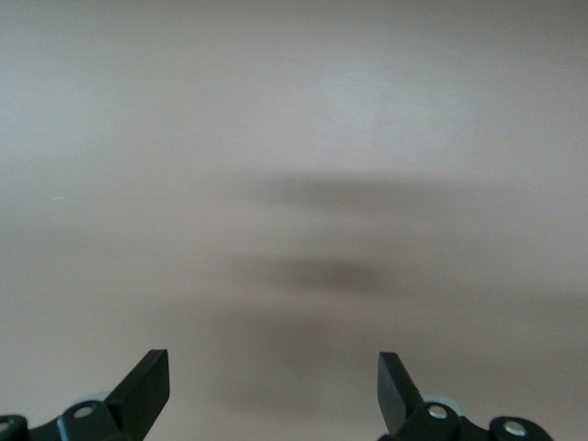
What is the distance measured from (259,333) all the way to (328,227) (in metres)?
0.16

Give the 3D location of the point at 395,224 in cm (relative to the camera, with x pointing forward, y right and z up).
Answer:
(37.5, 10.4, 0.0)

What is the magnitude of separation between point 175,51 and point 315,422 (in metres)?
0.46

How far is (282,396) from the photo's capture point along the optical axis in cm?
44.5

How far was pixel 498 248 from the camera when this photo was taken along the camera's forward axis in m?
0.36

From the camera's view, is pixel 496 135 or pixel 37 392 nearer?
pixel 496 135

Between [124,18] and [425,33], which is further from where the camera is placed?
[124,18]

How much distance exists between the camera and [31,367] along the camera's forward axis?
50.6cm

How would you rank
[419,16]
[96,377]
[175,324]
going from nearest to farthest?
[419,16], [175,324], [96,377]

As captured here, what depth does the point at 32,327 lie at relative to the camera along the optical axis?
0.49 meters

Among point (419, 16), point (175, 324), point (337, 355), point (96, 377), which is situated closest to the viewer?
point (419, 16)

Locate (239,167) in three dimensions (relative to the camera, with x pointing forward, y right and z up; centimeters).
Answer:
(39.1, -6.3, 6.2)

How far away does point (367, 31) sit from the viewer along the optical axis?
0.34m

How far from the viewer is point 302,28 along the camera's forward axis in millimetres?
348

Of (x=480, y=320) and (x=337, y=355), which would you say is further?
(x=337, y=355)

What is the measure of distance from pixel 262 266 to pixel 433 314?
197 millimetres

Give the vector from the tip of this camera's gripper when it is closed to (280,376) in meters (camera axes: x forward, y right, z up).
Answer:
(0.275, -0.010, -0.125)

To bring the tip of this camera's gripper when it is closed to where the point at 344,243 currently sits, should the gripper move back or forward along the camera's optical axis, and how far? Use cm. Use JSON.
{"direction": "forward", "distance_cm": 22.5}

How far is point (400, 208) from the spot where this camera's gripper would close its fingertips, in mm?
250

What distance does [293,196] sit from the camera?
388 millimetres

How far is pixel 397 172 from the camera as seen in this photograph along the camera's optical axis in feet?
1.19

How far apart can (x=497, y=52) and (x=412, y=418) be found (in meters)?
0.34

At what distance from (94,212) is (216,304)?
0.19 metres

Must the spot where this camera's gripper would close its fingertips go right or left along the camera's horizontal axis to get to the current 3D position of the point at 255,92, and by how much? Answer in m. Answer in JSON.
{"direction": "left", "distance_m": 0.032}

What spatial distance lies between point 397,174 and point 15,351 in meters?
0.57

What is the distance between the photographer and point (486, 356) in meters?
0.39

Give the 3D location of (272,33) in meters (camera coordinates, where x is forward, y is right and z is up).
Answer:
(0.354, -0.024, 0.191)
